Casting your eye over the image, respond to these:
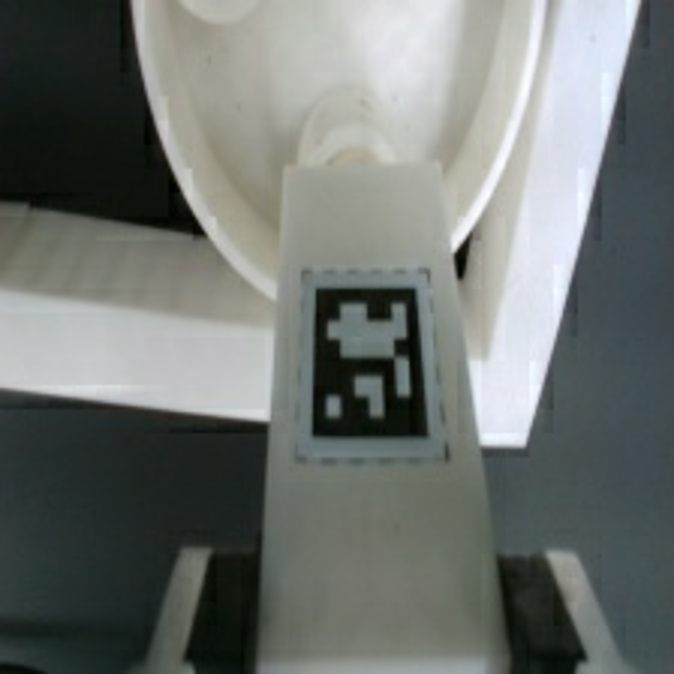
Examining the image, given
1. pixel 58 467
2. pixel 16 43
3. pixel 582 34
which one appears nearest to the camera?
pixel 582 34

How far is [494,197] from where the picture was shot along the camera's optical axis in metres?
0.144

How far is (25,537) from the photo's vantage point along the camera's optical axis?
0.202 meters

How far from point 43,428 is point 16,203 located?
0.057 metres

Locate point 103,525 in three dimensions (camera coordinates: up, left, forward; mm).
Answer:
(-46, 101, 202)

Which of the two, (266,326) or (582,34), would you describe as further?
(266,326)

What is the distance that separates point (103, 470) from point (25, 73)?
0.297 ft

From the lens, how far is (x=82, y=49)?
5.61 inches

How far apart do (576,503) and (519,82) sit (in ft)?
0.426

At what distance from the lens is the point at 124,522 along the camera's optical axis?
0.202 meters

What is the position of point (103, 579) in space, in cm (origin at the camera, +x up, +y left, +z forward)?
(-6.2, 10.6, 21.2)

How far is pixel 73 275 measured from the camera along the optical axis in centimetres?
14.0

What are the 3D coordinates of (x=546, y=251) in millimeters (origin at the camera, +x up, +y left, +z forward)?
(13, -59, 137)

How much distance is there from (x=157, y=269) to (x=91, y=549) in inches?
4.01

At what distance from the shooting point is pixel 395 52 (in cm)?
14.3

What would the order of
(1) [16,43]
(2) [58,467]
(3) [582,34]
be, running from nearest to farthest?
(3) [582,34] < (1) [16,43] < (2) [58,467]

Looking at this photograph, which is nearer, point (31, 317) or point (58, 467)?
point (31, 317)

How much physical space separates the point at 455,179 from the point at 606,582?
6.14 inches

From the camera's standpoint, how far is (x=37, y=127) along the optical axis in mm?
149

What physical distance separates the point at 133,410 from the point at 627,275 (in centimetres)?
18.9

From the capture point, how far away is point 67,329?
140 millimetres

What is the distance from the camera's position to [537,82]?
0.125 metres

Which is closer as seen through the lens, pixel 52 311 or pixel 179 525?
pixel 52 311
